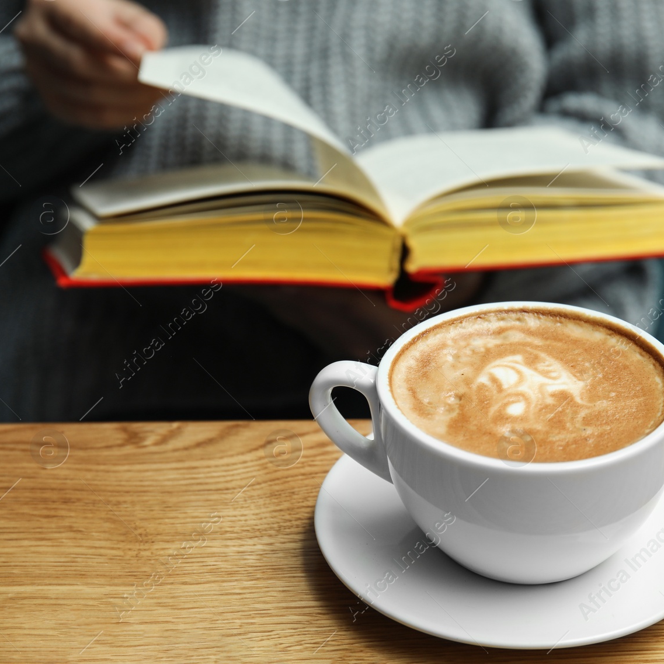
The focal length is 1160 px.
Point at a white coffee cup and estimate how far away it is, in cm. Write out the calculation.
Pixel: (503, 489)
Edges: (318, 422), (652, 509)
Size in the image = √((652 - 318)² + (509 - 422)²) = 345 px
Actual size ≈ 10.6 cm
Distance from the camera = focal length × actual size / size in the image = 1160 × 10.6 / 345 = 35.6 cm
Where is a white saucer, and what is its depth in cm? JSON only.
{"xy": [500, 605], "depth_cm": 36.5}
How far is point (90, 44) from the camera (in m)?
0.553
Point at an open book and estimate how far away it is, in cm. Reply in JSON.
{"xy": [364, 200], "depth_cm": 50.1}
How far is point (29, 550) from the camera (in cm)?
39.9
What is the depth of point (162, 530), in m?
0.407
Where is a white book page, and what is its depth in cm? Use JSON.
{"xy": [484, 160], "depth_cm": 55.5}
